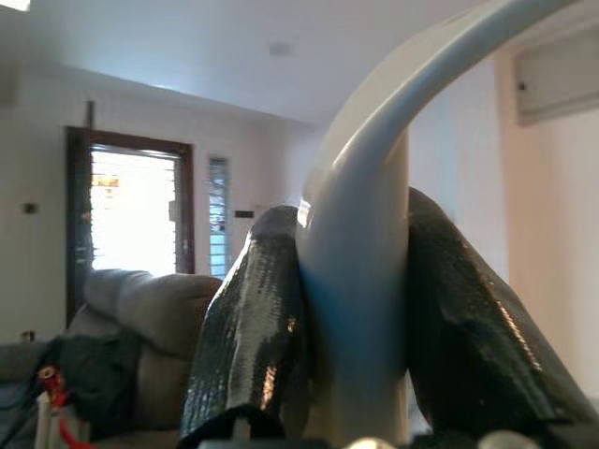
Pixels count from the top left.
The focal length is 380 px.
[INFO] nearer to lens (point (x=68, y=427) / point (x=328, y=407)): point (x=328, y=407)
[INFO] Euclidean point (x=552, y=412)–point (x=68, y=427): 102.7 centimetres
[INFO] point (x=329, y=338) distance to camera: 6.9 centimetres
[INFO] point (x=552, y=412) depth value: 7.2 centimetres
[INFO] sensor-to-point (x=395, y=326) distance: 6.6 centimetres
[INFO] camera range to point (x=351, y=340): 6.8 centimetres
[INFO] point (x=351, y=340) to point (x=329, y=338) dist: 0.4 centimetres
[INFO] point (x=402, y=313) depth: 6.6 centimetres
